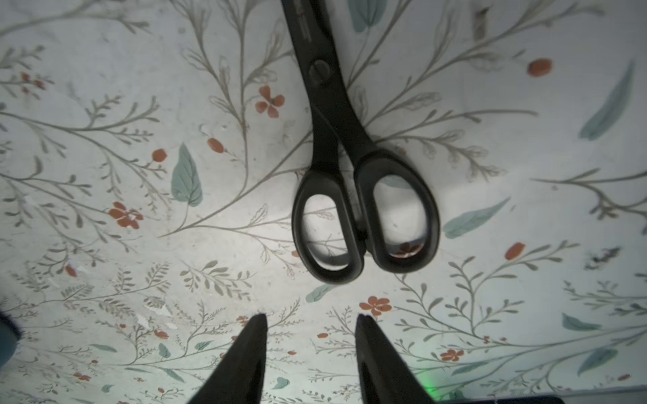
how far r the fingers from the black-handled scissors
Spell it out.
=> Eighty millimetres.
